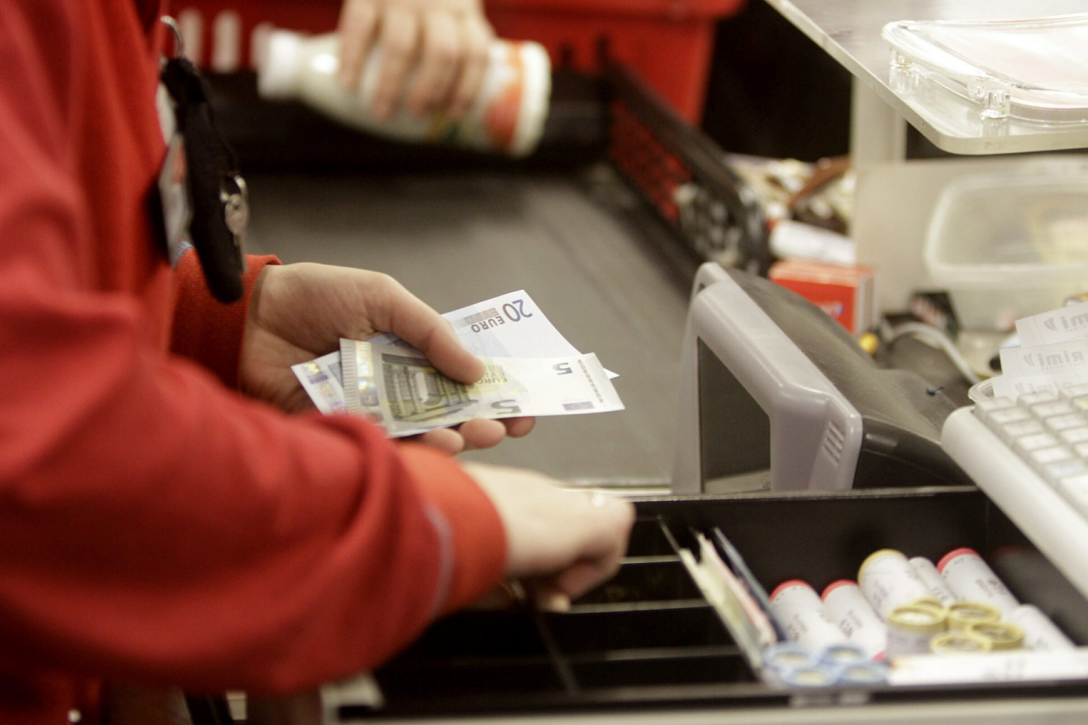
In reality, the plastic bottle @ column 478, row 128 is 7.0 cm wide.
Physically, the euro banknote @ column 472, row 328 is about 11.7 cm in length.
End to end, the plastic bottle @ column 478, row 128 spans about 21.1 cm.
Depth comparison of the euro banknote @ column 472, row 328 and the plastic bottle @ column 478, row 128: the farther is the plastic bottle.
